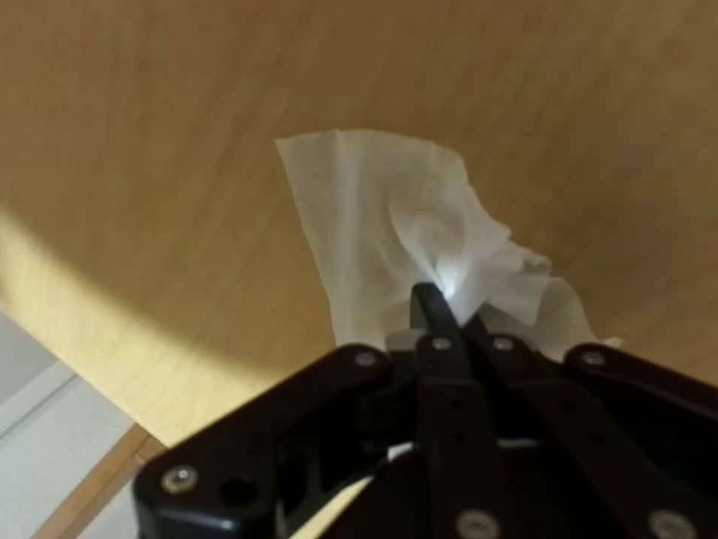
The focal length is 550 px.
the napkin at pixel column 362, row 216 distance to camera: 17 cm
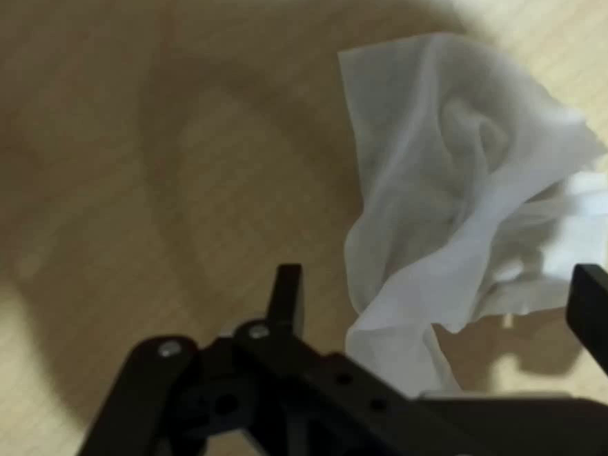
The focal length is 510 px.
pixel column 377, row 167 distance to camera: 18 cm
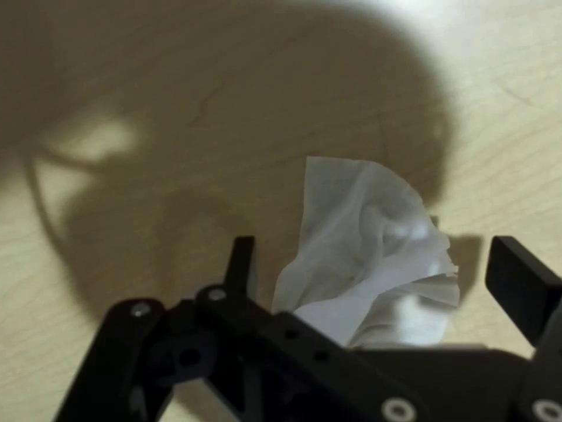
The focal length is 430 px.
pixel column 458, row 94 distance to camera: 21 cm
